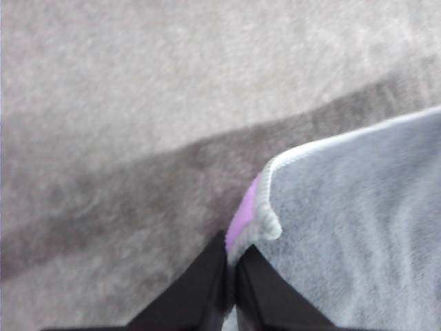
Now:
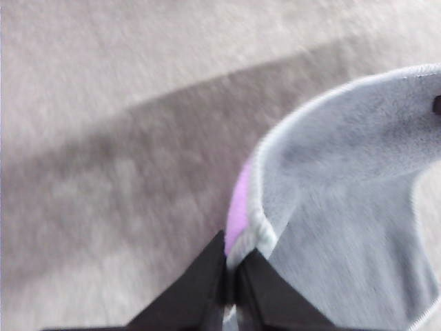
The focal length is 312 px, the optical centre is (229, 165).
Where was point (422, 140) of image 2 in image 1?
out of view
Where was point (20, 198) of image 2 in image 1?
[47, 303]
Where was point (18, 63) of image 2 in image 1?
[61, 93]
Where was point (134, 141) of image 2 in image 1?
[204, 211]
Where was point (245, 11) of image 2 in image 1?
[339, 38]
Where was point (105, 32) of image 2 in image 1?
[181, 54]
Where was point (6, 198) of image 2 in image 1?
[28, 305]
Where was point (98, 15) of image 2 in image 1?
[175, 30]
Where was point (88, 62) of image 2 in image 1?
[156, 97]
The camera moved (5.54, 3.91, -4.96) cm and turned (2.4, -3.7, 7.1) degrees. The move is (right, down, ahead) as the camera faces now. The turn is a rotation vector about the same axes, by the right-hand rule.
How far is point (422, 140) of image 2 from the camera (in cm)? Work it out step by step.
In image 1: out of view, so can't triangulate
Depth by eye ≈ 25.6 cm
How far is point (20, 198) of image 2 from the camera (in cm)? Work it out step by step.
In image 1: (47, 303)
Lens distortion: small
Corrected for the turn = (47, 303) rotated by (-2.4, 3.7, -7.1) degrees = (88, 334)
Parallax in y = 334 - 198 = 136 px
Pixels from centre = 334 - 165 = 169 px
Depth = (focal length · move down - pixels from centre · move ahead) / parallax = (312 · 3.91 - 169 · (-4.96)) / 136 = (1219.92 - (-838.24)) / 136 = 2058.16 / 136 = 15.1 cm
